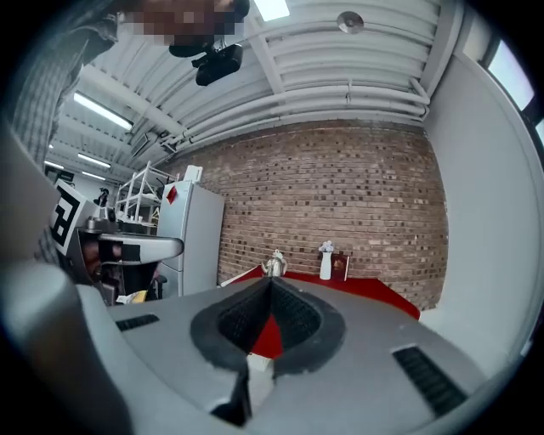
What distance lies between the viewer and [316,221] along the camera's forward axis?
1.206 m

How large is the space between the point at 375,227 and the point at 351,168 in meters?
0.627

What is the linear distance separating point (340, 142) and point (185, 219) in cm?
176.3

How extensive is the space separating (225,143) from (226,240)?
146.6cm

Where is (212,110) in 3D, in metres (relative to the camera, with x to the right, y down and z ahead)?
(-0.914, -1.638, 1.540)

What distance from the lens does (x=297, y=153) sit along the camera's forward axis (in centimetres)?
136.8

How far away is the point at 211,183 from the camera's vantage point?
174.4 cm

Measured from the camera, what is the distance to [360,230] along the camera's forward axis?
1054 mm

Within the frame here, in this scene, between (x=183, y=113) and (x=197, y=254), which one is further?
(x=183, y=113)

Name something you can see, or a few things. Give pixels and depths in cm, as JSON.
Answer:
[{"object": "kettle", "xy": [274, 265], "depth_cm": 84.8}]

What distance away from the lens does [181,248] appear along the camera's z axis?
14.4 centimetres

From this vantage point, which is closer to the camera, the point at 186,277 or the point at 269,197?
the point at 186,277

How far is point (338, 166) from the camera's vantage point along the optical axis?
3.927 ft

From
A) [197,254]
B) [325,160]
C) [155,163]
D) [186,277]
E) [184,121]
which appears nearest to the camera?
[186,277]

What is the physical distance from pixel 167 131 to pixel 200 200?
2.122 meters

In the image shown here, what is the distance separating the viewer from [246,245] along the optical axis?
55.61 inches

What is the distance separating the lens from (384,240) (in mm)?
960

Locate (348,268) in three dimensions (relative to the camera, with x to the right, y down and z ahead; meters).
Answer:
(0.645, 0.445, 0.945)
